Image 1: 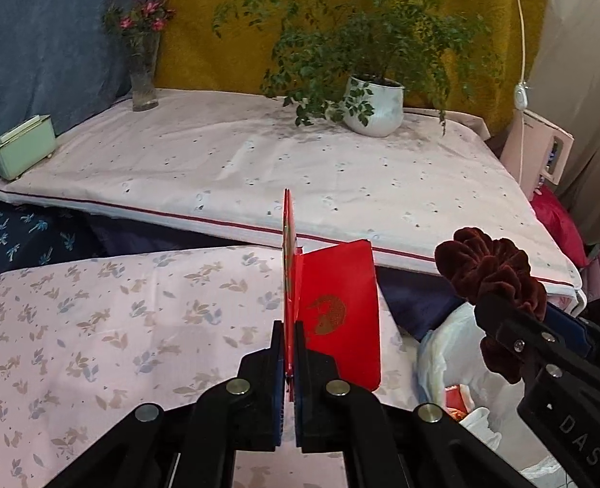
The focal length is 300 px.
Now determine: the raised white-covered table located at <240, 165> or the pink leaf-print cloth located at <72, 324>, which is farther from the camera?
The raised white-covered table
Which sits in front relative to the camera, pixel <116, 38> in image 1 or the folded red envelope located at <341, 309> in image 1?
The folded red envelope located at <341, 309> in image 1
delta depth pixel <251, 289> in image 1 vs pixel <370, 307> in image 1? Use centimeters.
23.6 centimetres
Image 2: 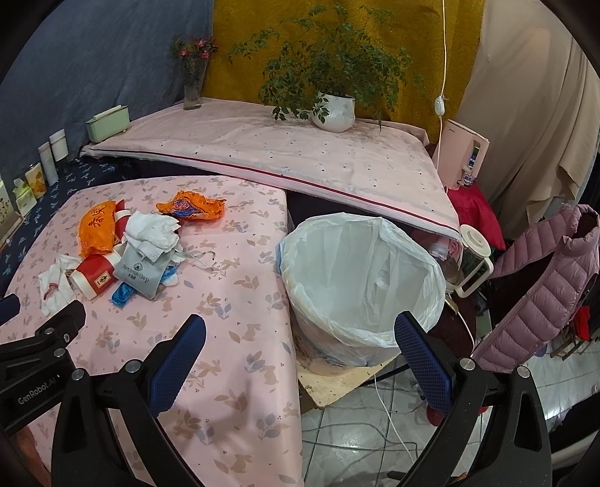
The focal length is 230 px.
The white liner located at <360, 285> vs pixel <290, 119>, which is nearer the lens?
The white liner located at <360, 285>
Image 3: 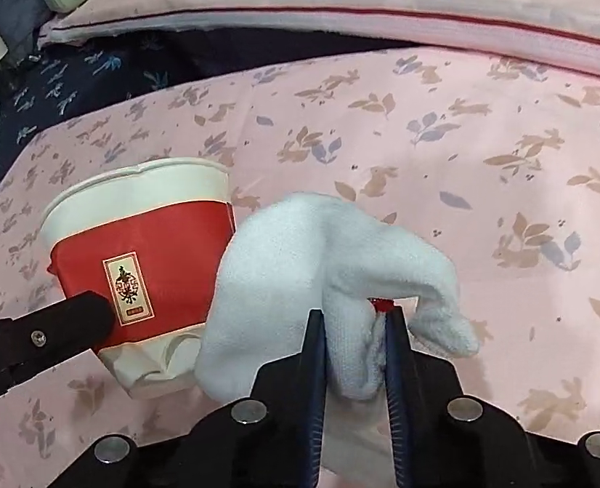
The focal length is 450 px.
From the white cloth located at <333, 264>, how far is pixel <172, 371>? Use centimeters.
7.4 centimetres
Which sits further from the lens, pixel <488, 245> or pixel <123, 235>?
Pixel <488, 245>
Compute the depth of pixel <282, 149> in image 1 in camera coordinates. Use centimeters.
57.8 centimetres
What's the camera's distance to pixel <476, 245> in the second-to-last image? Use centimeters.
55.7 centimetres
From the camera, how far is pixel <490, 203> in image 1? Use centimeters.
50.7 centimetres
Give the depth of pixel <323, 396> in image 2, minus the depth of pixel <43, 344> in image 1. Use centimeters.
16.1 centimetres
